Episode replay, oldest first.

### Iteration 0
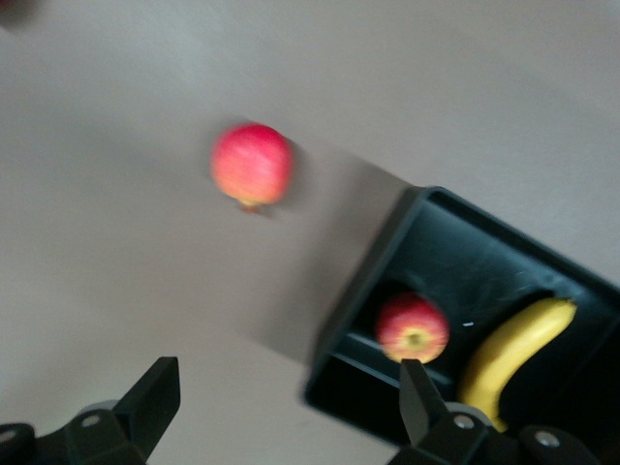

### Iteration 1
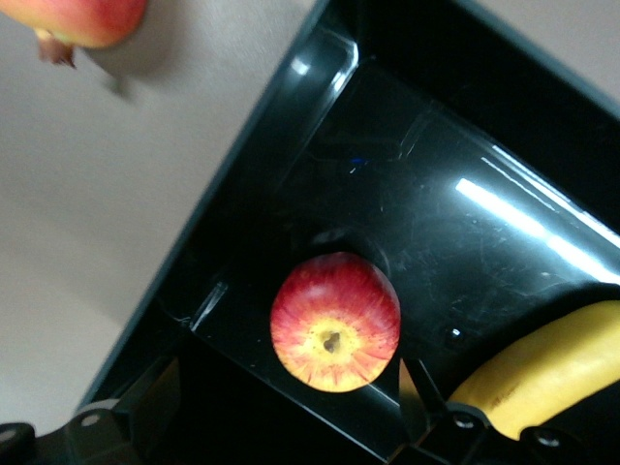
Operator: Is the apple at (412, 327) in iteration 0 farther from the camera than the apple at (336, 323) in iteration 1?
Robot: Yes
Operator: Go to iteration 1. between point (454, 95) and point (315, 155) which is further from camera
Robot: point (315, 155)
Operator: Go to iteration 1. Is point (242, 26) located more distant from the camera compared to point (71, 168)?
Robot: No
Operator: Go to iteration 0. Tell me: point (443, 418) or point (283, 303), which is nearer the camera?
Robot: point (443, 418)
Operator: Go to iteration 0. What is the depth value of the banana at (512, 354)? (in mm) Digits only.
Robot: 406
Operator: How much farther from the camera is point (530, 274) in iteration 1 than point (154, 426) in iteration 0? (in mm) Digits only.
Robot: 102
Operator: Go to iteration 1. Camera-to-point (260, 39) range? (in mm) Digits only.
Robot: 219
